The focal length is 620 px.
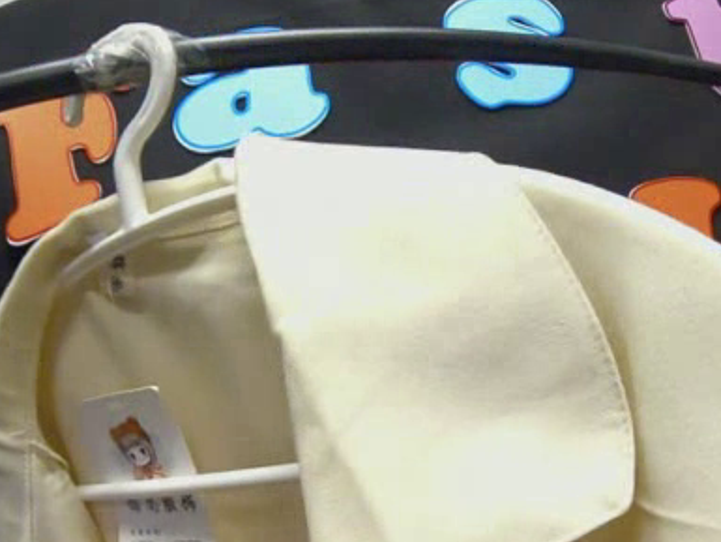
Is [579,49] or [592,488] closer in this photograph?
[592,488]

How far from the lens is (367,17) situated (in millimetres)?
923

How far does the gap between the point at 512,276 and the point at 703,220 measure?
0.862m

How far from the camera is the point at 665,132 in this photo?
2.827ft

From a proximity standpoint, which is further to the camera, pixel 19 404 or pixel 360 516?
pixel 19 404

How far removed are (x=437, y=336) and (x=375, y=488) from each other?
4.2 centimetres

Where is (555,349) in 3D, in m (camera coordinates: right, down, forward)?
(0.046, 0.020, 0.135)

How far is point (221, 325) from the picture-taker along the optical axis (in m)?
0.199

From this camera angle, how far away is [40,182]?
899mm

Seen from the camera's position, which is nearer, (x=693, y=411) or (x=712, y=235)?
(x=693, y=411)

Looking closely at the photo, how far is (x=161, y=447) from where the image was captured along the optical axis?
0.661 ft

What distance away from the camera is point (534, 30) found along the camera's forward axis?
35.36 inches

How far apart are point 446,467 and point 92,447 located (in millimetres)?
160

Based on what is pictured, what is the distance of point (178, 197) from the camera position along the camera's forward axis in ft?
0.685

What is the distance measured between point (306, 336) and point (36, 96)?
0.555 feet

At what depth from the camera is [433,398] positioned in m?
0.130

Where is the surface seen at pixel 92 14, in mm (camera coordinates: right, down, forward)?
(-501, -571, 958)

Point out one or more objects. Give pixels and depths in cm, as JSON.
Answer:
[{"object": "cream shirt", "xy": [699, 437], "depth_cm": 11.8}, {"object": "black rail", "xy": [418, 47], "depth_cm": 26.0}]
